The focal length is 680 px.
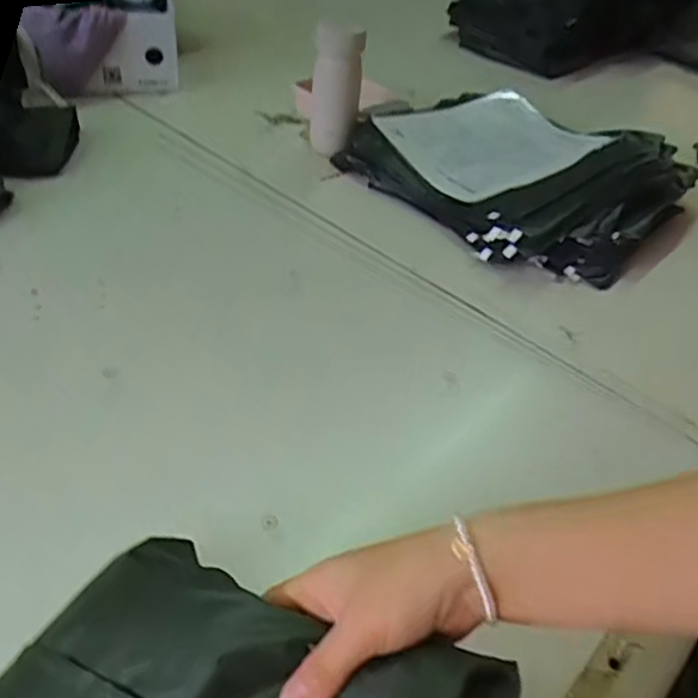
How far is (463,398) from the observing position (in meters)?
0.69

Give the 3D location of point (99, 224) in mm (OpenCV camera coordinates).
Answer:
(-296, -148, 809)

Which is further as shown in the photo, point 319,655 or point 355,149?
point 355,149

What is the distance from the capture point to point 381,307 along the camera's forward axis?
2.499ft

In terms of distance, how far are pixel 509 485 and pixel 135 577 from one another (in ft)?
1.47

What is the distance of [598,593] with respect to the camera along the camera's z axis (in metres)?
0.32

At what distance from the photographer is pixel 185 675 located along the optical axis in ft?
1.08

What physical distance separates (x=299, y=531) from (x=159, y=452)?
0.17 meters

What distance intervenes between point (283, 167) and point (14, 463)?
20.29 inches

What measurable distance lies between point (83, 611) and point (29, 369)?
1.283ft

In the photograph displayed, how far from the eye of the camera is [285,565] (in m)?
0.74

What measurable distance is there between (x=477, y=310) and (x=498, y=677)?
0.49 meters

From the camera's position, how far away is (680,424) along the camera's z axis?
2.105 feet

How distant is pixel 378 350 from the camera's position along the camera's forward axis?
2.440ft

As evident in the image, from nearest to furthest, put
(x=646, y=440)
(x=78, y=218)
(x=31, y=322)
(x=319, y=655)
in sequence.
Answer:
(x=319, y=655)
(x=646, y=440)
(x=31, y=322)
(x=78, y=218)

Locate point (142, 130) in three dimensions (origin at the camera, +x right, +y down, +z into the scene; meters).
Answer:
(-0.302, -0.320, 0.999)

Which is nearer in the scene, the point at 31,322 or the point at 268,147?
the point at 31,322

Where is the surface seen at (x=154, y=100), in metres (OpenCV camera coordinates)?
(-0.309, -0.394, 1.085)

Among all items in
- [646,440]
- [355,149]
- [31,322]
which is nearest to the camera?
[646,440]

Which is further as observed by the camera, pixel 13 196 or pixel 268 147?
pixel 268 147

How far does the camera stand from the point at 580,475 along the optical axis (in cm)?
68.6

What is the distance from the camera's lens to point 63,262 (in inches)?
29.53

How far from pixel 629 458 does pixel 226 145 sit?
2.239ft
